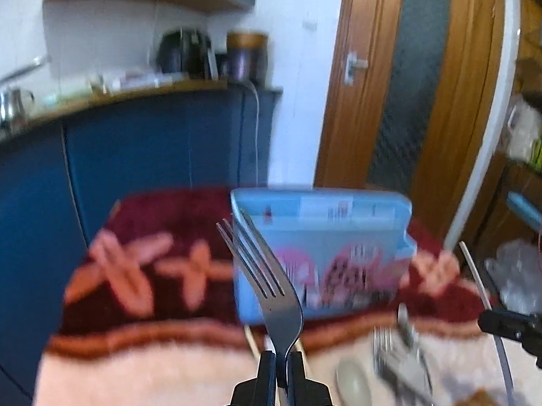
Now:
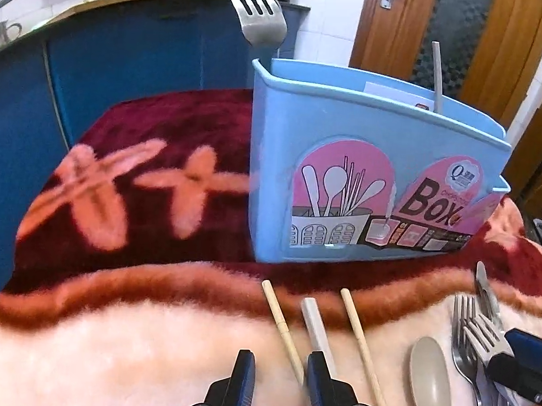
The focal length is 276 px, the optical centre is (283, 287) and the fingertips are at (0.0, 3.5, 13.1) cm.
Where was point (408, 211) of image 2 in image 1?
[331, 282]
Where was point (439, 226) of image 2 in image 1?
[358, 287]
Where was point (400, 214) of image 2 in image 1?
[324, 285]
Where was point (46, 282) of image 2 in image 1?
[97, 330]
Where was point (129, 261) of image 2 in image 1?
[158, 320]
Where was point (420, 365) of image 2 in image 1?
[345, 376]
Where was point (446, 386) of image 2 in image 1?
[367, 391]
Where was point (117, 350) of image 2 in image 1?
[154, 370]
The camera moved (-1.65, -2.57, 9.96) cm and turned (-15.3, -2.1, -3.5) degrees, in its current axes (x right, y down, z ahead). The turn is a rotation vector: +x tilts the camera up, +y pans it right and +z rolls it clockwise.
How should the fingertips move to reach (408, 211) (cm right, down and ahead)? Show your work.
Same point in image 1: (331, 282)
Lens distortion: too large to triangulate
Estimated depth ≈ 14.3 cm
Right of the camera ≈ 7.2 cm
Down from the camera ≈ -4.4 cm
Offset = (right, down, depth) - fingertips = (7.2, -4.4, 14.3) - (0.0, 3.5, 13.1) = (7.2, -7.9, 1.2) cm
If I closed now, would that point be between the fingertips? no
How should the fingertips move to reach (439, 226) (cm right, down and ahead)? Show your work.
Same point in image 1: (358, 287)
Lens distortion: too large to triangulate
Estimated depth ≈ 16.2 cm
Right of the camera ≈ 10.5 cm
Down from the camera ≈ -4.1 cm
Offset = (right, down, depth) - fingertips = (10.5, -4.1, 16.2) - (0.0, 3.5, 13.1) = (10.5, -7.6, 3.1) cm
If I closed now, would that point be between the fingertips? no
